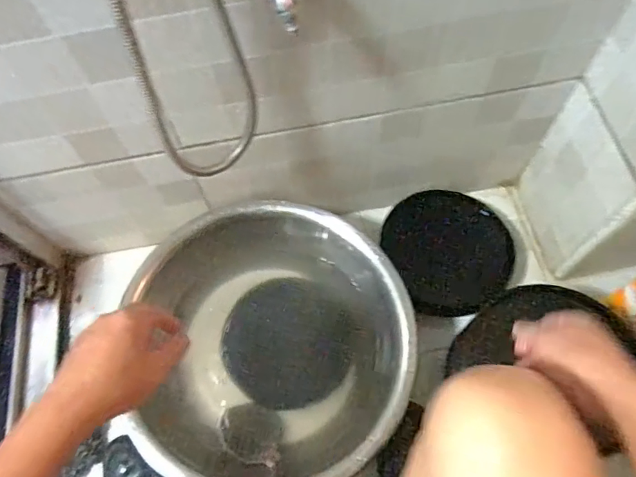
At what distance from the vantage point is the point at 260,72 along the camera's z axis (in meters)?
0.563

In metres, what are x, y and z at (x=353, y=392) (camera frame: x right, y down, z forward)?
(0.056, 0.249, 0.786)

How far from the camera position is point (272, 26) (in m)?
0.532

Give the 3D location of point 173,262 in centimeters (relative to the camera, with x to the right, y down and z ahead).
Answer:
(-24.1, 3.9, 78.4)

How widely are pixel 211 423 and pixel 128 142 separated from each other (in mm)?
531

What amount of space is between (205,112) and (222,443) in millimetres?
524

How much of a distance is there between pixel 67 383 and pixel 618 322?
0.779 metres

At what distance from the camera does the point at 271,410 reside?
2.586ft

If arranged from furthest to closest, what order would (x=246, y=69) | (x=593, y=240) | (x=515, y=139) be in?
(x=515, y=139) → (x=593, y=240) → (x=246, y=69)

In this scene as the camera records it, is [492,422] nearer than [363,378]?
Yes

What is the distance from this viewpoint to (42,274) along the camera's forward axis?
2.818ft

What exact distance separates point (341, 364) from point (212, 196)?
1.144 ft

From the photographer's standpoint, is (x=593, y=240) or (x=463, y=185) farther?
(x=463, y=185)

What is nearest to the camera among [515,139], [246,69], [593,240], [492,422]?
[492,422]

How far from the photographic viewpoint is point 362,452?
672 mm

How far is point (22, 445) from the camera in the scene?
0.332 metres

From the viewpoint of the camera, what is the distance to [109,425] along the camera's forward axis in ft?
2.692

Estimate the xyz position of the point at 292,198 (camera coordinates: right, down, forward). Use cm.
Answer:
(-4.5, -6.7, 81.7)

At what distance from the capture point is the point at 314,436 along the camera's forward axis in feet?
2.501

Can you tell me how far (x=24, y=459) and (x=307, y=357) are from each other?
20.42 inches

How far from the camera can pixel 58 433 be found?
0.351 meters

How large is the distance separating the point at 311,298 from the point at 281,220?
14.6cm
